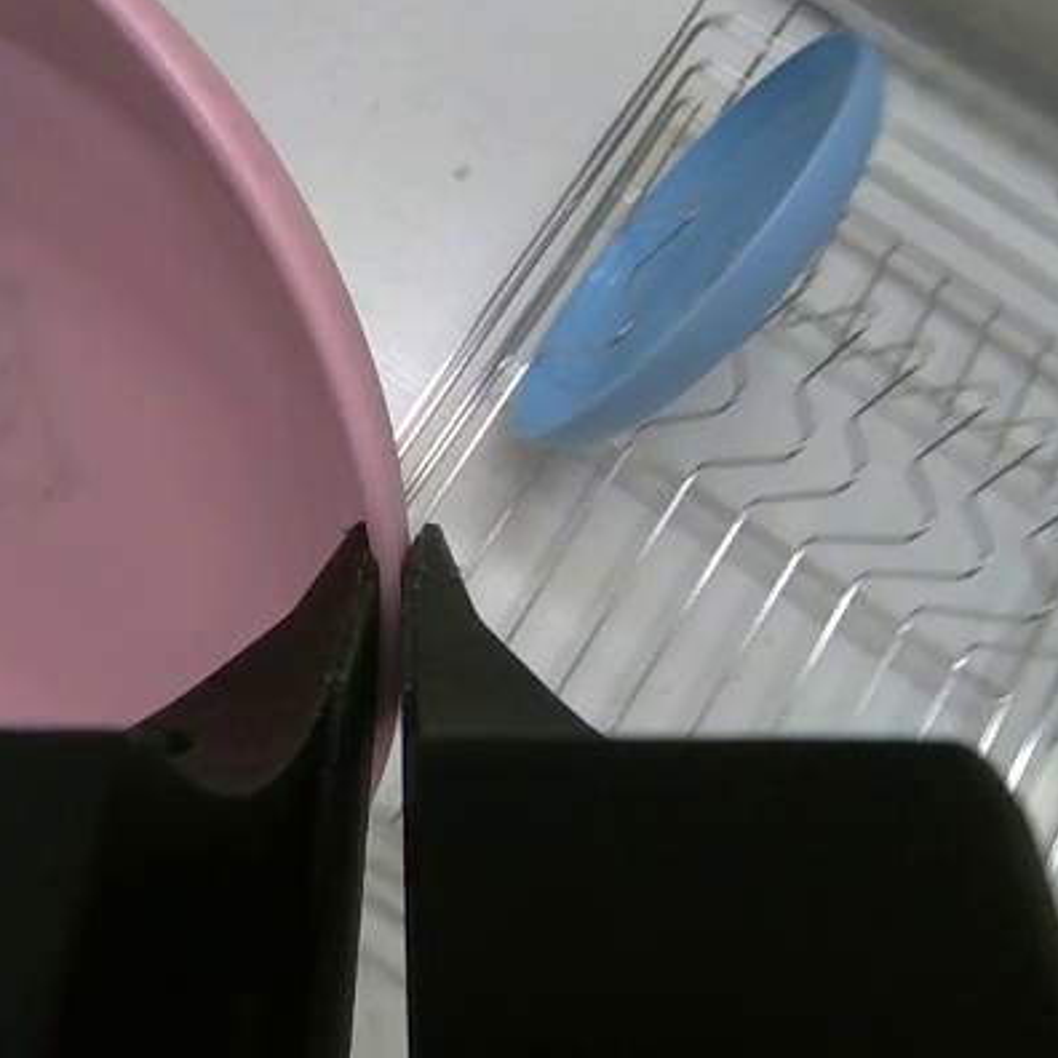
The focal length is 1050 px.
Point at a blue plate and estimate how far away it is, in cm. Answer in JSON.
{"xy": [730, 204], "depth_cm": 42.5}
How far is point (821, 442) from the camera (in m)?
0.510
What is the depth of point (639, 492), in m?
0.497
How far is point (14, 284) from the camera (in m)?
0.178
